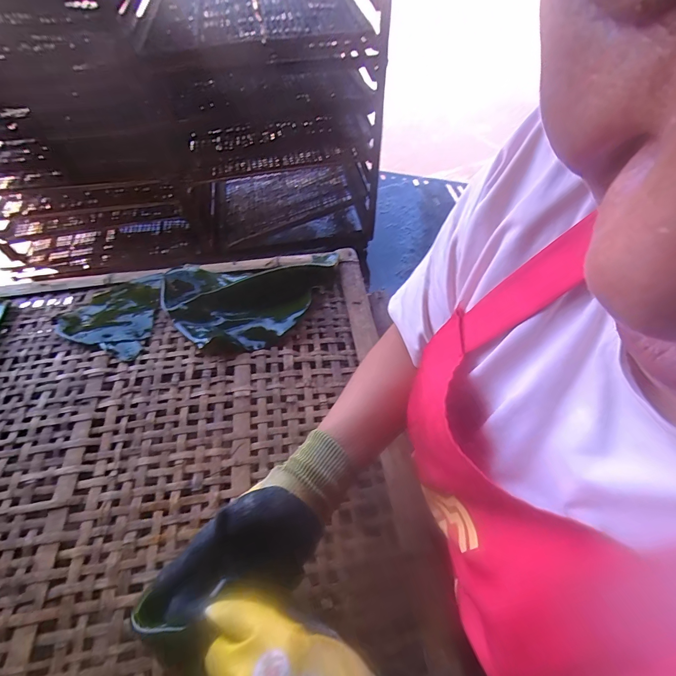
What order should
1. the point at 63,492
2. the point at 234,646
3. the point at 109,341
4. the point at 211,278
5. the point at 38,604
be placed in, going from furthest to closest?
the point at 211,278 → the point at 109,341 → the point at 63,492 → the point at 38,604 → the point at 234,646

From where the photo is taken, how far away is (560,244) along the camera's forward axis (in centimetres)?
19.8

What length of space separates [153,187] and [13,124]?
0.457m

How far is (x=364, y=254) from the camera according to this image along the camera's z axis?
1838mm

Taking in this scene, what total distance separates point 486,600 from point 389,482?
206mm

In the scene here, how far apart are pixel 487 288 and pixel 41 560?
1.686ft

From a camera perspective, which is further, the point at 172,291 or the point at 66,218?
the point at 66,218

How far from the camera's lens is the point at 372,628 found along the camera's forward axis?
361 millimetres

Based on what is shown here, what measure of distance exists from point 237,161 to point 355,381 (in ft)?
4.738

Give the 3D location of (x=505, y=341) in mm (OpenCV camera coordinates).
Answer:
(105, 2, 225)

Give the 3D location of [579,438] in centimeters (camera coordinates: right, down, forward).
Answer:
(12.7, 5.3, 18.9)

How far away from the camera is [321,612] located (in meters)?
0.365

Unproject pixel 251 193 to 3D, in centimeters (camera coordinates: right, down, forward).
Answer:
(-45.2, -75.5, 187.3)

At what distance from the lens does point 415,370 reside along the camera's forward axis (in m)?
0.381

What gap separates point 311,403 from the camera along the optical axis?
49.3cm

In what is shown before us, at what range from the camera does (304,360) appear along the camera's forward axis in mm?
533

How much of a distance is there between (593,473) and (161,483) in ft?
1.408

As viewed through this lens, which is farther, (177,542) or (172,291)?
(172,291)

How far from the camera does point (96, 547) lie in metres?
0.387

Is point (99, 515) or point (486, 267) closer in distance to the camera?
point (486, 267)

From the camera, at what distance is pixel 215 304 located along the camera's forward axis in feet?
1.877

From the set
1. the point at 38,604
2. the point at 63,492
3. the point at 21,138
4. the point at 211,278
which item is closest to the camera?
the point at 38,604

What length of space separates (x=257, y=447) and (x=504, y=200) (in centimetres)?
38.1
